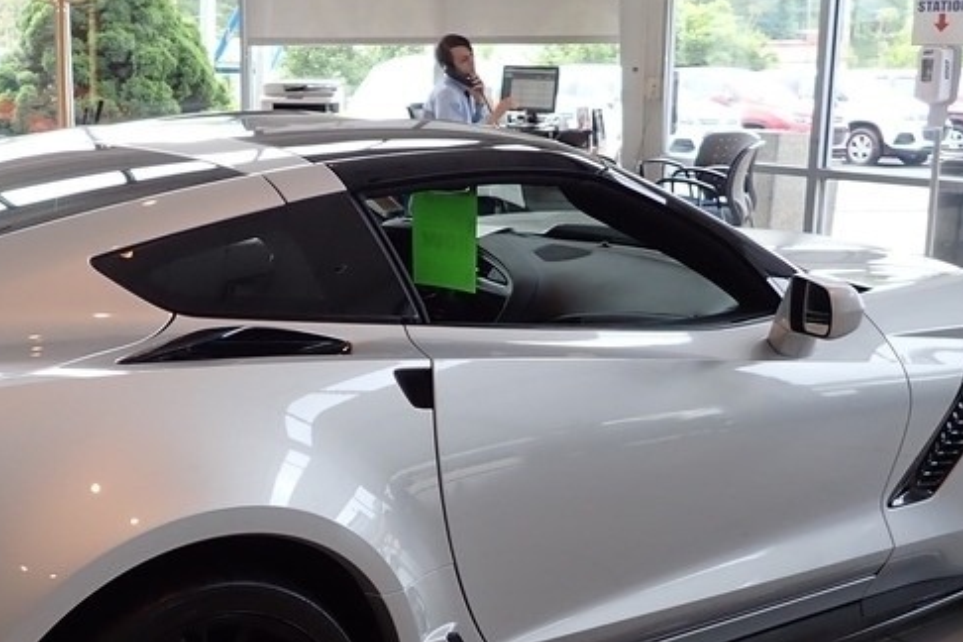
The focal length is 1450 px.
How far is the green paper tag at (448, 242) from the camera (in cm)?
250.6
